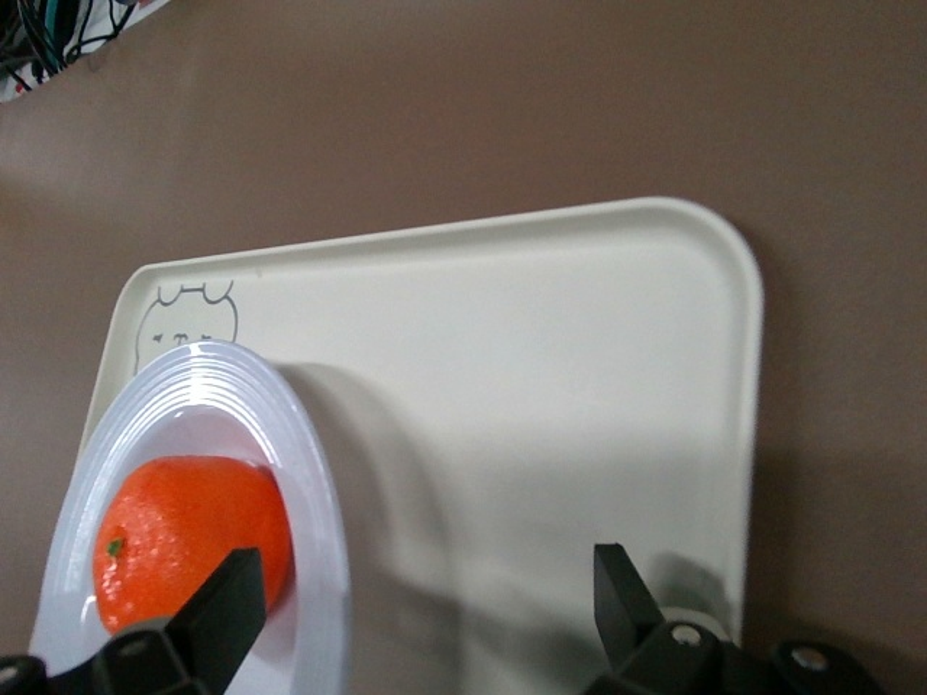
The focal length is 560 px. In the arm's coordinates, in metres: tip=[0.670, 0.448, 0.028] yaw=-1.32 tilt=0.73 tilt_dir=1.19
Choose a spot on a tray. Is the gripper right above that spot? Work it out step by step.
Tray: pixel (580, 362)
Where the gripper would land: (480, 548)
Gap right in the image ≈ 0.040 m
Gap up in the image ≈ 0.056 m
Image right, in the arm's axes = (cos(yaw), sin(yaw)) = (cos(-1.32), sin(-1.32)) = (0.248, -0.969)
Image up, in the arm's axes = (-sin(yaw), cos(yaw)) = (0.969, 0.248)
Move = gap right · image right + gap up · image up = 0.040 · (0.248, -0.969) + 0.056 · (0.969, 0.248) = (0.064, -0.025) m
Target = tip + move = (0.670, 0.448) + (0.064, -0.025) = (0.734, 0.423) m
Length of the move = √(0.064² + (-0.025)²) = 0.069 m
Lined up (within 0.02 m)? 0.069 ≥ 0.02, so no
